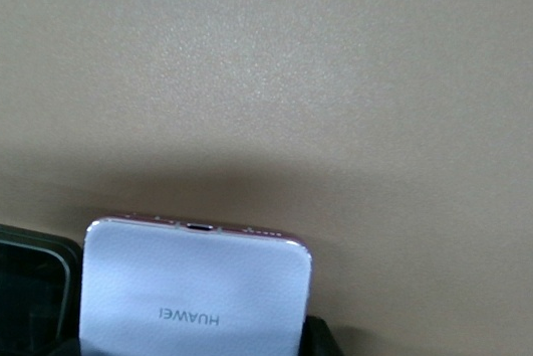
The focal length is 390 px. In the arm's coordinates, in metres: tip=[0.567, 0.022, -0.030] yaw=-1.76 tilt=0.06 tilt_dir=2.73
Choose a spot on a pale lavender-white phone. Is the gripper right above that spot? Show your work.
Pale lavender-white phone: pixel (197, 312)
Going straight down, the gripper lands at: (190, 327)
Offset right in the image ≈ 0.006 m
Offset up in the image ≈ 0.026 m
Image right, in the arm's axes = (cos(yaw), sin(yaw)) = (cos(-1.76), sin(-1.76)) = (-0.188, -0.982)
Image up, in the arm's axes = (-sin(yaw), cos(yaw)) = (0.982, -0.188)
Move = offset right × image right + offset up × image up = 0.006 × (-0.188, -0.982) + 0.026 × (0.982, -0.188) = (0.024, -0.011) m
New position = tip + move = (0.567, 0.022) + (0.024, -0.011) = (0.591, 0.011) m
Distance to move = √(0.024² + (-0.011)²) = 0.026 m
Lined up (within 0.02 m)? 0.026 ≥ 0.02, so no
